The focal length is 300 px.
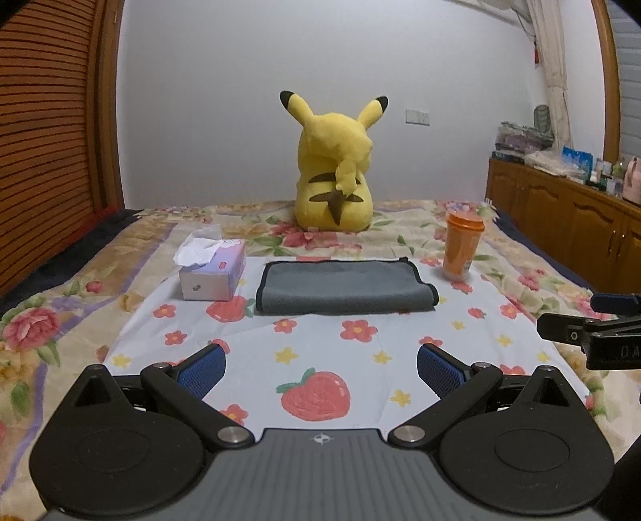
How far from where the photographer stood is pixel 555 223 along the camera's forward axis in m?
1.233

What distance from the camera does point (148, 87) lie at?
1.359m

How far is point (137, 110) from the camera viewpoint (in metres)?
1.414

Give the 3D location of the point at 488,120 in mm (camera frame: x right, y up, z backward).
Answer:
(1151, 1099, -1646)

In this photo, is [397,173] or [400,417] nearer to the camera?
[400,417]

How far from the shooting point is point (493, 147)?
1.736 m

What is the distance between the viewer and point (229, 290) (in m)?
0.479

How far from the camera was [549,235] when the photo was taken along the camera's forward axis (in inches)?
50.92

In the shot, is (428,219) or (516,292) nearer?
(516,292)

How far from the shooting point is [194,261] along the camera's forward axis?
1.536ft

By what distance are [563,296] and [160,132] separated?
2.124m

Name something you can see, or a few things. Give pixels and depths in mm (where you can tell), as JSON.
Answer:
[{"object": "floral bed cover", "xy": [59, 305]}, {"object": "sheet", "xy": [360, 360], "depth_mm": 373}]

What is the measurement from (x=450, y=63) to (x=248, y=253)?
1.850m

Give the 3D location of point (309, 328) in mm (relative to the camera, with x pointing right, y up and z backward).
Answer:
(-22, -74, -431)

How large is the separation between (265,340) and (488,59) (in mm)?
2279

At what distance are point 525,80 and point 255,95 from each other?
195.9 centimetres

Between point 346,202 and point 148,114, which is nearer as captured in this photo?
point 346,202

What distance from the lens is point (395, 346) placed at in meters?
0.402
